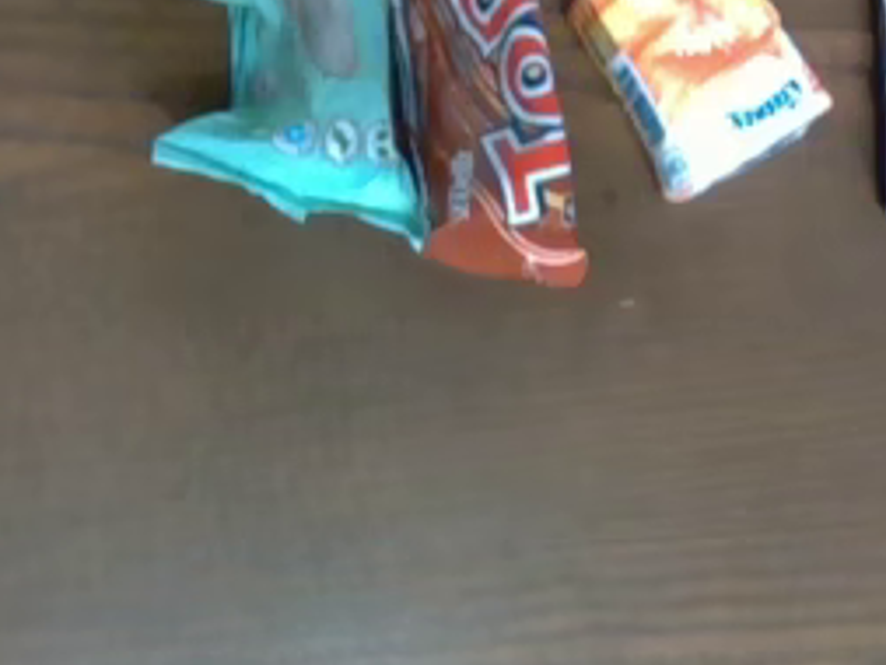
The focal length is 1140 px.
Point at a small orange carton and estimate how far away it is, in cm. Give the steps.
Position in the image: (698, 54)
Opposite edges: (621, 95), (775, 11)
Size in the image = √((775 − 621)² + (95 − 11)²) = 175 px
Actual size ≈ 5.4 cm
Depth = focal length × actual size ÷ size in the image = 1140 × 5.4 ÷ 175 = 35.2 cm
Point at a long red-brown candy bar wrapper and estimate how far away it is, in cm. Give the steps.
Position in the image: (481, 78)
Opposite edges: (416, 84), (551, 68)
Size in the image = √((551 − 416)² + (84 − 68)²) = 136 px
Actual size ≈ 4.1 cm
Depth = focal length × actual size ÷ size in the image = 1140 × 4.1 ÷ 136 = 34.4 cm
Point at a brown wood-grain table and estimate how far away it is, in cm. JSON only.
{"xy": [341, 568], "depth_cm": 35.4}
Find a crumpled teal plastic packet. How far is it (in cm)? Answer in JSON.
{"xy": [288, 61], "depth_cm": 31.9}
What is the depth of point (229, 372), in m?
0.352
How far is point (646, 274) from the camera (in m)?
0.369
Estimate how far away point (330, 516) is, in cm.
35.4
